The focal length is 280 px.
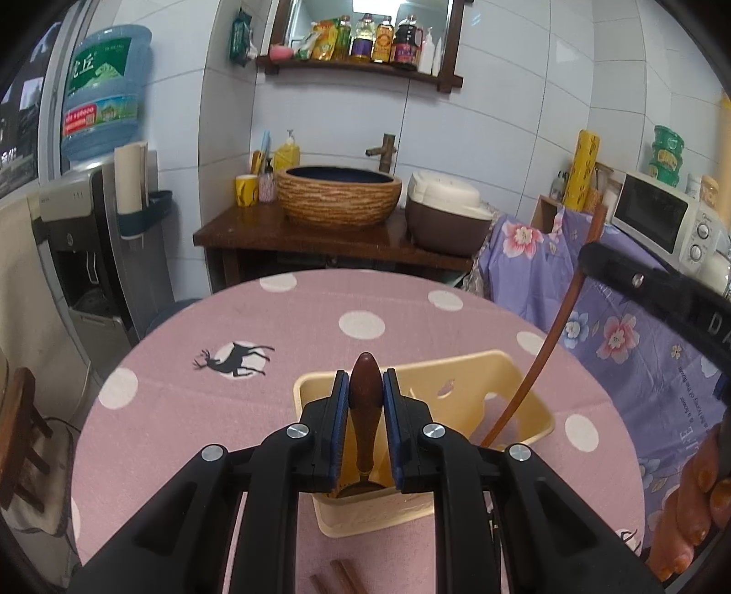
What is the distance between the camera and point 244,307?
427mm

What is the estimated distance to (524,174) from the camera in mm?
995

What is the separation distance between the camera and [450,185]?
2.041ft

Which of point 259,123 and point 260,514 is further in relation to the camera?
point 259,123

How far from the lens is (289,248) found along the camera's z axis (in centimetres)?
69.5

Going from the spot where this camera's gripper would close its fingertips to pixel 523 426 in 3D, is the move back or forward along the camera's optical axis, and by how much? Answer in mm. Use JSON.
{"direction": "forward", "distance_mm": 23}

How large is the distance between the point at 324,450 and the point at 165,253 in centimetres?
96.6

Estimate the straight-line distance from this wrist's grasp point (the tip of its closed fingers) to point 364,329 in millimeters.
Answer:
293

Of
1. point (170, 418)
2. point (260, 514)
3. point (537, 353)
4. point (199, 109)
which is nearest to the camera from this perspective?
point (260, 514)

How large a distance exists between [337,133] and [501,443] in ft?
3.560

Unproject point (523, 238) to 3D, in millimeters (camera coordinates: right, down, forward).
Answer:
(450, -195, 696)

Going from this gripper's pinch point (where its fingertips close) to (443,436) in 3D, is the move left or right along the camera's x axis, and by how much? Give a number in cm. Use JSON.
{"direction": "right", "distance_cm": 2.3}

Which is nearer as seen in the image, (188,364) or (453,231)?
(188,364)

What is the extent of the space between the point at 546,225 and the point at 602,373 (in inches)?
28.52

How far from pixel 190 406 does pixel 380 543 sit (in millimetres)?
247

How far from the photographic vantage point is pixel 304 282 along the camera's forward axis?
51.1cm

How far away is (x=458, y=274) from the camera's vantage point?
77.0 cm

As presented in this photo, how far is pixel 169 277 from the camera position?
794mm

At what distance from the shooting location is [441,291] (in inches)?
21.70

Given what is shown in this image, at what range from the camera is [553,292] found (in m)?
0.715

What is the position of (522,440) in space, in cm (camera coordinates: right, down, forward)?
(10.5, 9.0, 15.1)

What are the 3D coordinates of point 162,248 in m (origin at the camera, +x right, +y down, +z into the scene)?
(-0.663, -0.188, 0.724)

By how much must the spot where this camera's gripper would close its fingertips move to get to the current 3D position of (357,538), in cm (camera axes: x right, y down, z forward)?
(-0.7, 16.7, 5.2)

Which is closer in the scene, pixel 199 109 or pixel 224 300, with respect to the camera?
pixel 224 300

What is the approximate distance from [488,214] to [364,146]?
0.581 metres

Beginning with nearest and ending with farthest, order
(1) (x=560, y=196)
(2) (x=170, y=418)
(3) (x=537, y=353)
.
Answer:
(2) (x=170, y=418)
(3) (x=537, y=353)
(1) (x=560, y=196)

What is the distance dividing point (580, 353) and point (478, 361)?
82.2cm
